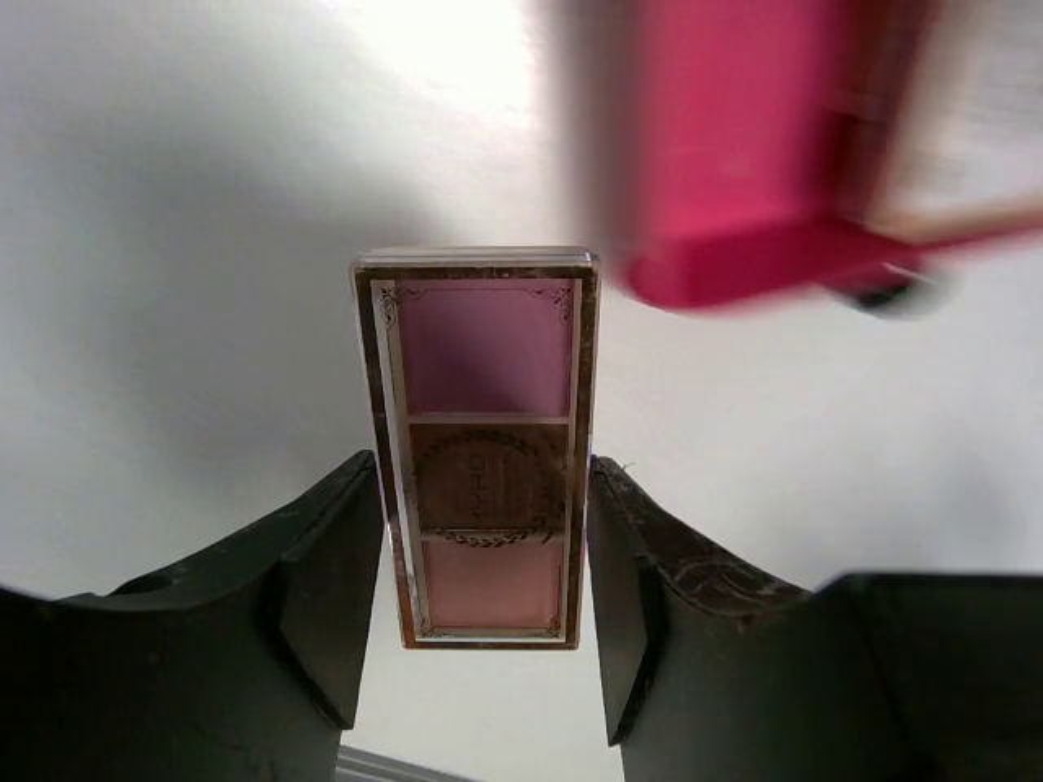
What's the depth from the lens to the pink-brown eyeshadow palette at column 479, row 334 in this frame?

Roughly 4.9 inches.

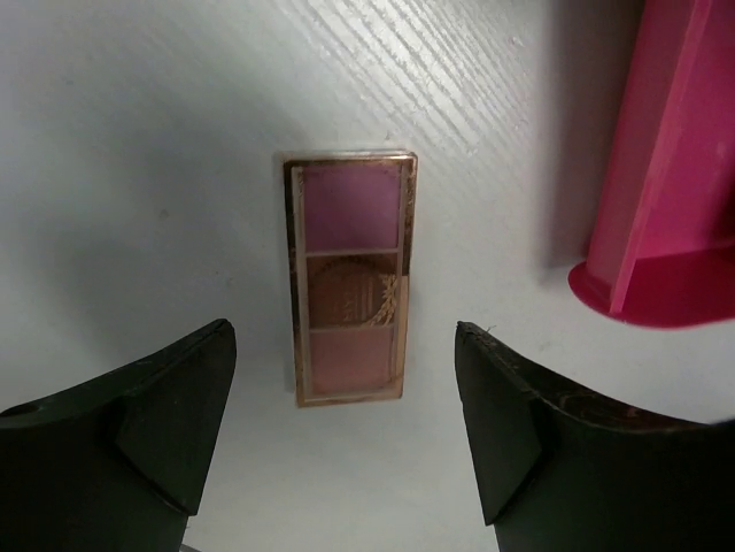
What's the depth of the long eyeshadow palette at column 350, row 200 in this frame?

Roughly 6.2 inches.

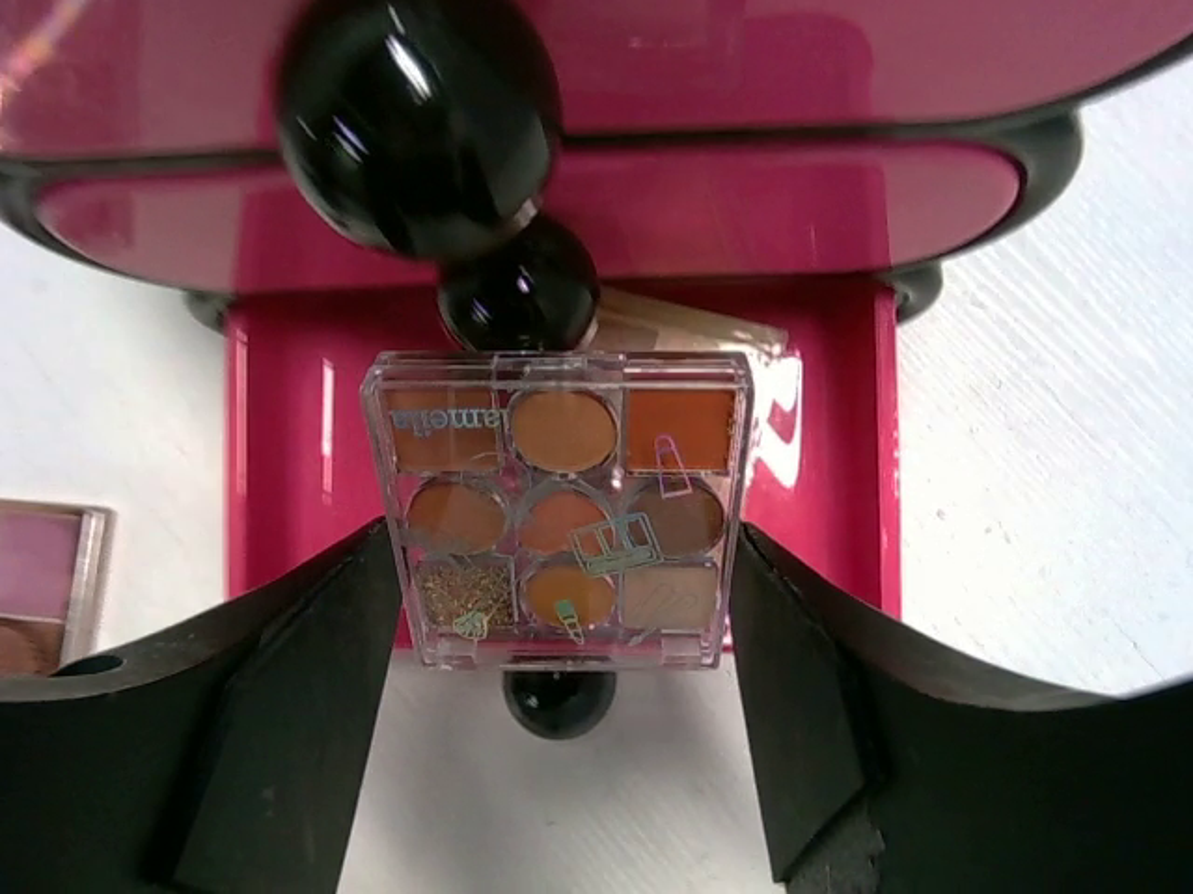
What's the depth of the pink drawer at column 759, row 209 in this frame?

Roughly 5.1 inches.

